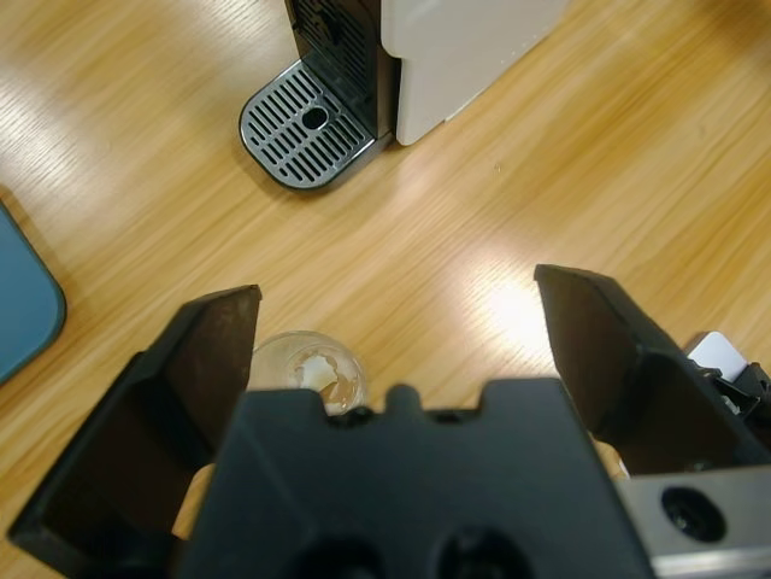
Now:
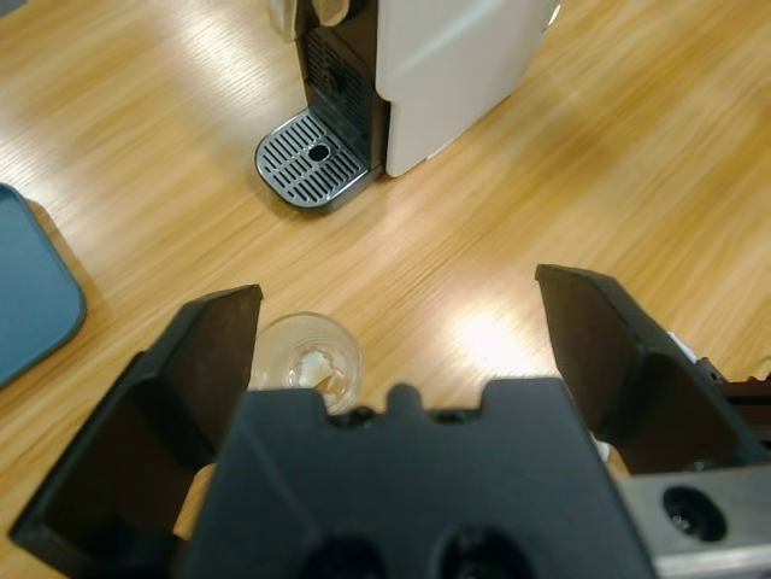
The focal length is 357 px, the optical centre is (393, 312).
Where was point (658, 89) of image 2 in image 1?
[727, 31]
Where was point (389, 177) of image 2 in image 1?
[400, 146]
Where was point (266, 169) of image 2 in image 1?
[253, 141]
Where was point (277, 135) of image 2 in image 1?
[264, 97]
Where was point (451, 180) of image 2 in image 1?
[474, 146]
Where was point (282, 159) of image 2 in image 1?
[271, 128]
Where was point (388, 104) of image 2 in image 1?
[398, 61]
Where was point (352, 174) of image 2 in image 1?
[355, 144]
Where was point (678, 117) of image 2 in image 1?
[749, 67]
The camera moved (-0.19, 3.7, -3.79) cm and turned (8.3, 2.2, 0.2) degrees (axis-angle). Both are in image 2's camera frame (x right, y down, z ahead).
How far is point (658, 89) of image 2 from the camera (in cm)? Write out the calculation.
In image 1: (727, 31)
Lens distortion: too large to triangulate
Depth ~ 39.7 cm
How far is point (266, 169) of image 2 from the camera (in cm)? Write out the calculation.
In image 1: (253, 141)
Lens distortion: small
Without the rotation = (253, 141) rotated by (-8.3, -2.2, -0.2) degrees = (245, 199)
Shift in y = 199 - 169 = 30 px
Pixels from centre = 199 - 312 = -113 px
Depth = (focal length * move down - pixels from centre * move ahead) / shift = (357 * 3.7 - (-113) * (-3.79)) / 30 = (1320.9 - 428.27) / 30 = 892.63 / 30 = 29.8 cm
